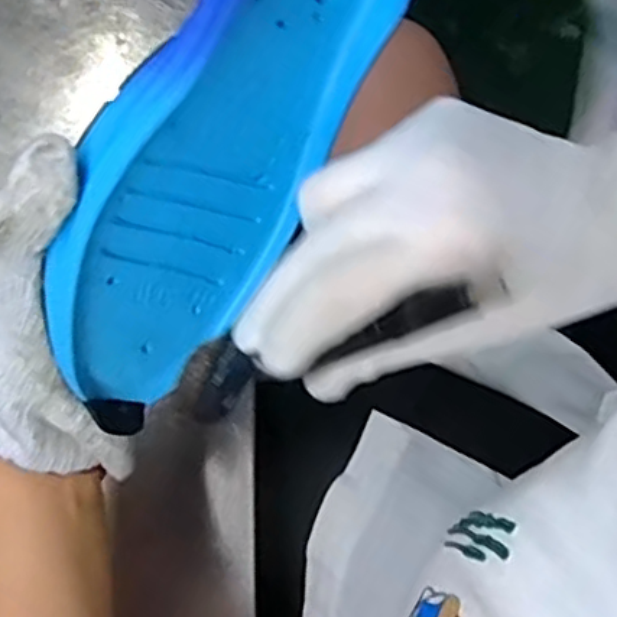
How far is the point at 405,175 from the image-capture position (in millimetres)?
252

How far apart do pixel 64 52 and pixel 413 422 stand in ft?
1.10

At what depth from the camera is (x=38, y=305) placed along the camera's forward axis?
28.4 centimetres

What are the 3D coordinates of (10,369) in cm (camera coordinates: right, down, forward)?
(-11.0, 2.2, 28.9)

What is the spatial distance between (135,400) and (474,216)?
6.17 inches

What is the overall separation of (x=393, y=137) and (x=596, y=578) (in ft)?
0.48

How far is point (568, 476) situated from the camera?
0.892 ft

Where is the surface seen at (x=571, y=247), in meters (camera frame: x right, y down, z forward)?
(0.082, -0.020, 0.259)

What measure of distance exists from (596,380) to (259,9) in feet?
0.72

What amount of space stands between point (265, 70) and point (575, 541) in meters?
0.19

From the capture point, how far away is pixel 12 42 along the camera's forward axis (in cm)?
51.4

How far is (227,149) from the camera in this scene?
307 mm

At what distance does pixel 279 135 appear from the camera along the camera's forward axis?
0.32 meters

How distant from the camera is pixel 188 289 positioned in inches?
12.80

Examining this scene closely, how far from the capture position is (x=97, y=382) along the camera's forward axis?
306mm

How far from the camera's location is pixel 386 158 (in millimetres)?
267

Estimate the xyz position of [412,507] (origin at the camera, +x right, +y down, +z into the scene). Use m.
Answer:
(0.046, 0.090, 0.380)

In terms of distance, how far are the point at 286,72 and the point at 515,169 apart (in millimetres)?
97
